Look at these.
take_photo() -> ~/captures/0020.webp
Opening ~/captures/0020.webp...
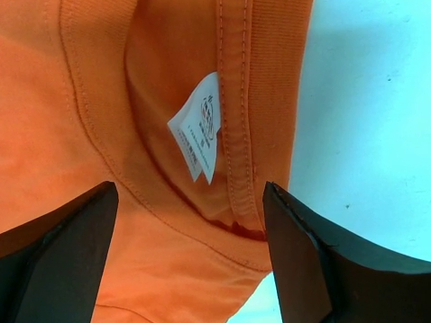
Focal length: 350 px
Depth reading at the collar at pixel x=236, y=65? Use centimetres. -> ~12.0 centimeters
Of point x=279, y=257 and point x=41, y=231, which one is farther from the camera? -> point x=279, y=257
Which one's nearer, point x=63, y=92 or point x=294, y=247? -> point x=294, y=247
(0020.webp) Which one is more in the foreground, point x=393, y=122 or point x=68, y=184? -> point x=393, y=122
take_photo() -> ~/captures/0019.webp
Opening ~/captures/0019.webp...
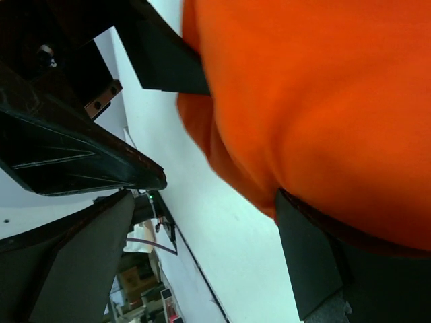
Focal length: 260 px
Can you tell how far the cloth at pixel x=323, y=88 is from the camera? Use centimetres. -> ~11.0 centimeters
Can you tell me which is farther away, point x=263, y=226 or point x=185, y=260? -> point x=185, y=260
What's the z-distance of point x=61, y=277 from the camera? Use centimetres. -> ~8.0 centimeters
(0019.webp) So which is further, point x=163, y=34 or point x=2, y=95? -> point x=163, y=34
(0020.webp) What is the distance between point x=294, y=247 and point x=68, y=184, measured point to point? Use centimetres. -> ~11.0 centimeters
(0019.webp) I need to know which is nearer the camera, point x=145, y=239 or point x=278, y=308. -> point x=278, y=308
